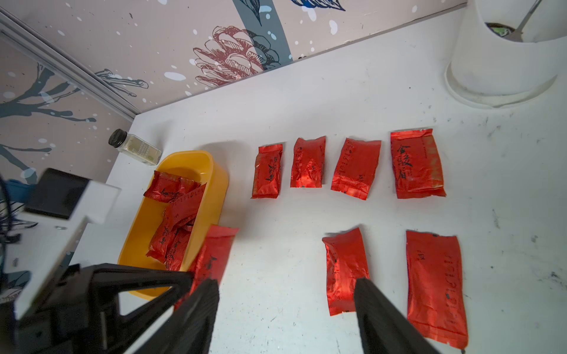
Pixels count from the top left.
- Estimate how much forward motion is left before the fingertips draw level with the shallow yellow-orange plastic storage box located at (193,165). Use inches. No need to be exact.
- 13 inches.
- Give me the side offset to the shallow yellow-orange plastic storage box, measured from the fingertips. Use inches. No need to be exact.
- 8 inches to the left.
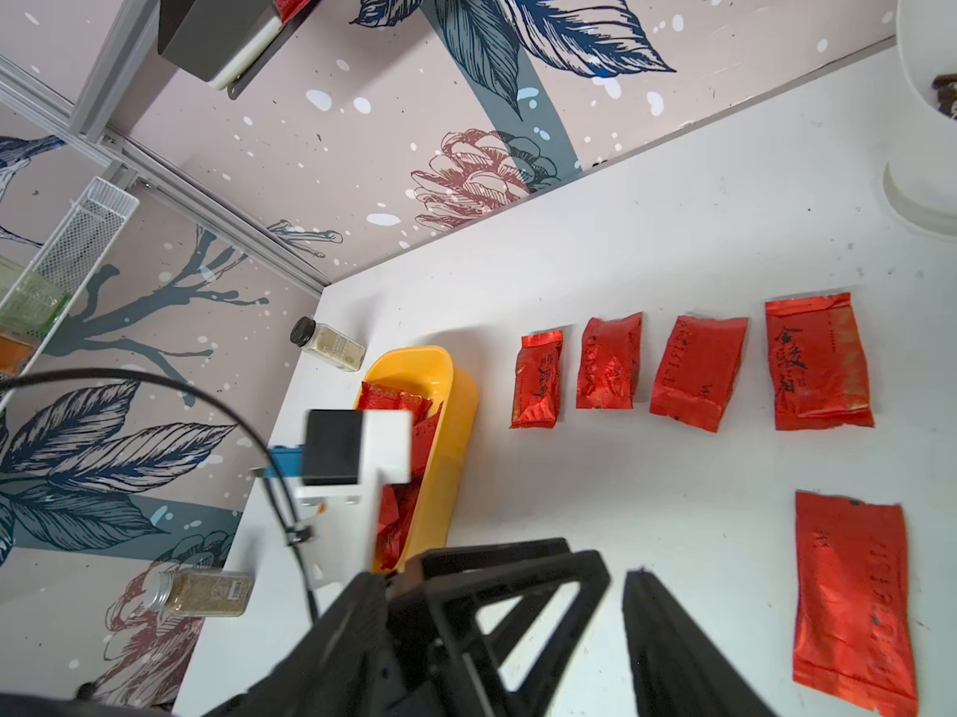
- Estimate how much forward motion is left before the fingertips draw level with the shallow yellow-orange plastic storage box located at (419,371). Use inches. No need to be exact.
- 16 inches.
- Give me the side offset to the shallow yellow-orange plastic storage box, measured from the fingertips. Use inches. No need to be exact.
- 4 inches to the left.
